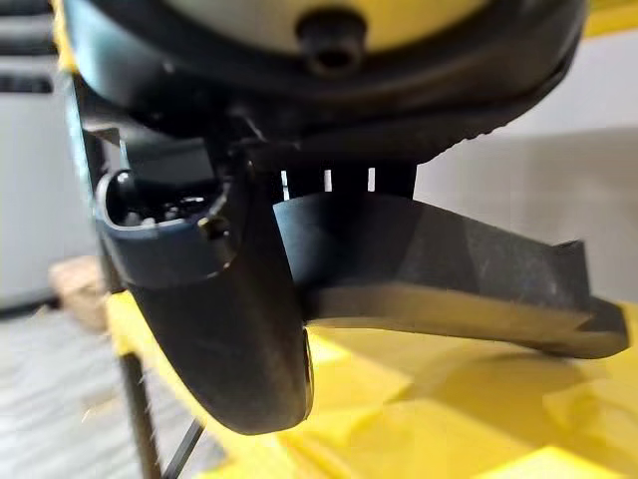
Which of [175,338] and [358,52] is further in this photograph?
[175,338]

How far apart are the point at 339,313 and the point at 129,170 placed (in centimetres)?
6.4

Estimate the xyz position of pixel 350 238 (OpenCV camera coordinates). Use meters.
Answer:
(0.010, -0.003, 0.089)

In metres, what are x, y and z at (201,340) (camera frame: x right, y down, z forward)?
(-0.027, 0.021, 0.070)

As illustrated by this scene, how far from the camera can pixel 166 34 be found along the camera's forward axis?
4.3 centimetres

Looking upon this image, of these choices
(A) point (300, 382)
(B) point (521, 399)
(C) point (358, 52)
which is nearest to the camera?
(C) point (358, 52)

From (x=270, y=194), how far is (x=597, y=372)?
0.182 meters

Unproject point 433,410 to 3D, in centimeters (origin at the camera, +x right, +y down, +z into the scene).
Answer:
(5.5, 7.7, 14.4)

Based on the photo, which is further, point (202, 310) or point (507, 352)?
point (507, 352)

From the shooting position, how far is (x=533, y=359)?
0.518ft

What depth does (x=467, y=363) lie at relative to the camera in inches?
6.28

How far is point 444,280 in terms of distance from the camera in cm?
9.0

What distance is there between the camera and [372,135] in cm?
6.0

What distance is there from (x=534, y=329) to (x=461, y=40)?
106 mm

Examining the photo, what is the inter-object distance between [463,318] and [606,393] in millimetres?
110

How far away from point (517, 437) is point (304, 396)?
0.106m

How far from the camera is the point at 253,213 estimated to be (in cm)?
6.4

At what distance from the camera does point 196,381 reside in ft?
0.256

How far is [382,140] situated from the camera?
63 mm

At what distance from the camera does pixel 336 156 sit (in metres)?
0.069

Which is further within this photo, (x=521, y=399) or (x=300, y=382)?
(x=521, y=399)

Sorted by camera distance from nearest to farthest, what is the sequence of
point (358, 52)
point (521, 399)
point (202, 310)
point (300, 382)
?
point (358, 52) → point (202, 310) → point (300, 382) → point (521, 399)

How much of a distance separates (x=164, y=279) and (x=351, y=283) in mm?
47
